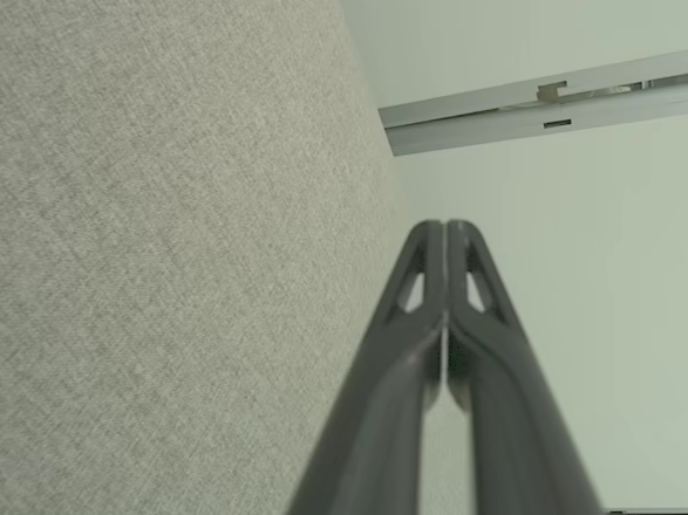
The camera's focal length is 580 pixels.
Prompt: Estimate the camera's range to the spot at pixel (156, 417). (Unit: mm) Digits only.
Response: 195

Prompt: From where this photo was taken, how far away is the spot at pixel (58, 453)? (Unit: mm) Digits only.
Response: 166

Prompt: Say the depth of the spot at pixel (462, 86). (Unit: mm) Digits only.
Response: 683

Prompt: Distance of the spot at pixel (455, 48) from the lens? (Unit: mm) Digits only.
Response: 657

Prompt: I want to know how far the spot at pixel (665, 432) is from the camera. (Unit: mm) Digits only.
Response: 978

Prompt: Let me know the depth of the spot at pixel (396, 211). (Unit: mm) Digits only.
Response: 410

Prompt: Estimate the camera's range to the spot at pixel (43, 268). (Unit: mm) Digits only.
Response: 165

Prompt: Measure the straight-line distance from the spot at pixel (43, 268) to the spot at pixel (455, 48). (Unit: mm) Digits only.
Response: 593

